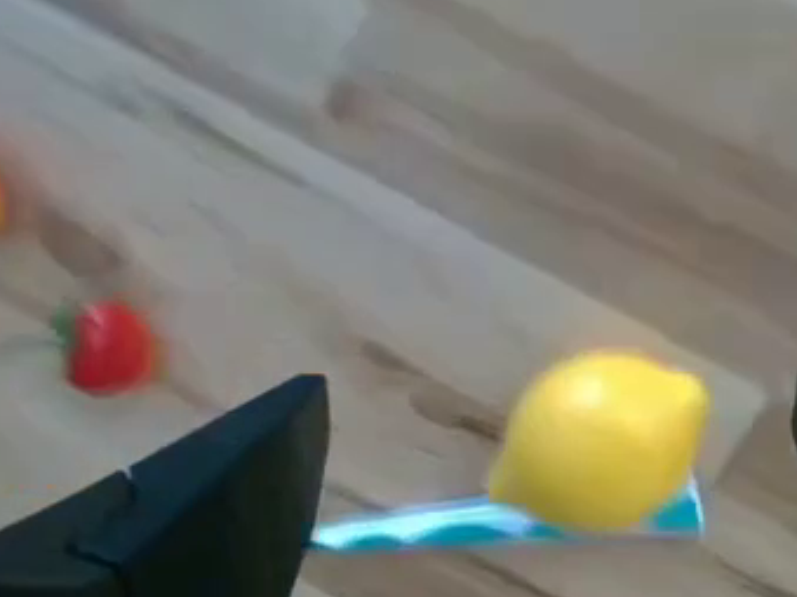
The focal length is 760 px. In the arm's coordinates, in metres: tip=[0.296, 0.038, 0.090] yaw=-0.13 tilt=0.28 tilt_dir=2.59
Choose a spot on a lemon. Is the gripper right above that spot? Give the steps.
Lemon: at (595, 443)
Going straight down, the gripper lands at: (638, 247)
Error right in the image ≈ -0.005 m
Error up in the image ≈ -0.041 m
Image right, in the arm's axes = (cos(yaw), sin(yaw)) = (cos(-0.13), sin(-0.13)) = (0.992, -0.130)
Image up, in the arm's axes = (-sin(yaw), cos(yaw)) = (0.130, 0.992)
Move = error right · image right + error up · image up = -0.005 · (0.992, -0.130) + (-0.041) · (0.130, 0.992) = (-0.010, -0.040) m
Target = tip + move = (0.296, 0.038) + (-0.010, -0.040) = (0.286, -0.002) m
Distance to move = √((-0.010)² + (-0.040)²) = 0.041 m
Lined up (within 0.02 m)? 0.041 ≥ 0.02, so no
